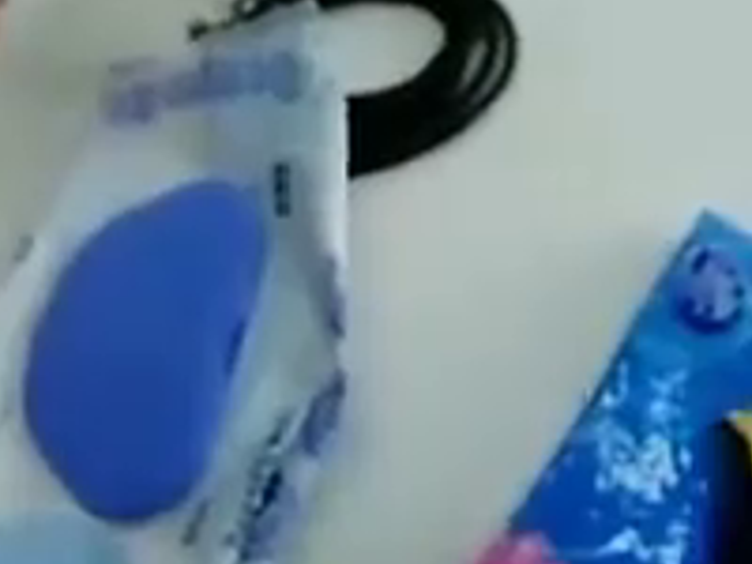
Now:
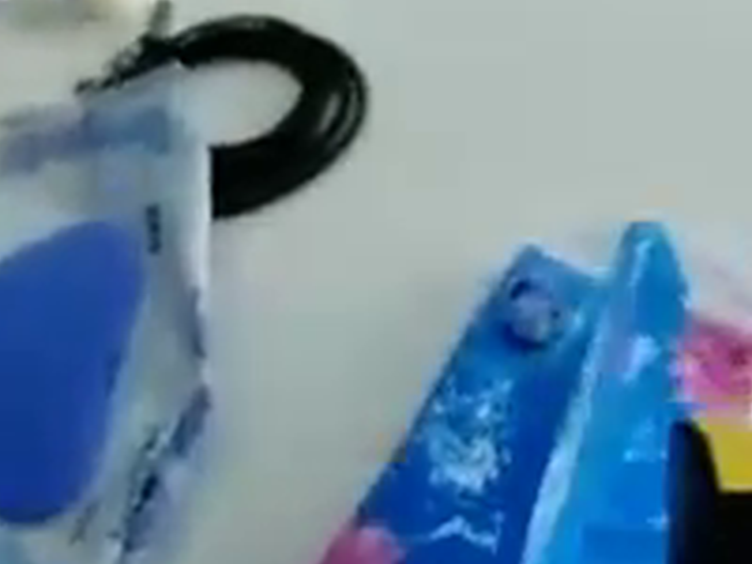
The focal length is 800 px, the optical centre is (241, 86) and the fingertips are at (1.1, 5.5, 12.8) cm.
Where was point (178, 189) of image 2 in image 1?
[309, 144]
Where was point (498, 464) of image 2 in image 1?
[675, 468]
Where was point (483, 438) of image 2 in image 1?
[658, 436]
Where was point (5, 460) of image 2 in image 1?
[106, 449]
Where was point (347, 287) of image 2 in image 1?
[502, 257]
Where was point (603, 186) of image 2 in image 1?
out of view
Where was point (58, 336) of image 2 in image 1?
[169, 308]
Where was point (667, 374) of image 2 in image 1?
out of view
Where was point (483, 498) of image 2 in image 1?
[658, 507]
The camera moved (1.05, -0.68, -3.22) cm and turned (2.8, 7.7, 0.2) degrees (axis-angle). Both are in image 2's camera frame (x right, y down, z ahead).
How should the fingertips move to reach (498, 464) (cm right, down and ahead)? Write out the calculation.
In image 1: (675, 468)
Lens distortion: too large to triangulate
Estimated depth ≈ 18.5 cm
Right of the camera ≈ 6.7 cm
Down from the camera ≈ 9.9 cm
Offset = (right, down, depth) - fingertips = (6.7, 9.9, 18.5) - (1.1, 5.5, 12.8) = (5.6, 4.4, 5.7) cm
Between the fingers? no
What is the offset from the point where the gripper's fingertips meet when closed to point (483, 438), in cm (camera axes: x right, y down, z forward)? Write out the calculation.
In image 1: (658, 436)
Lens distortion: too large to triangulate
Estimated depth ≈ 19.3 cm
Right of the camera ≈ 6.5 cm
Down from the camera ≈ 9.4 cm
Offset = (right, down, depth) - fingertips = (6.5, 9.4, 19.3) - (1.1, 5.5, 12.8) = (5.4, 3.9, 6.5) cm
Between the fingers? no
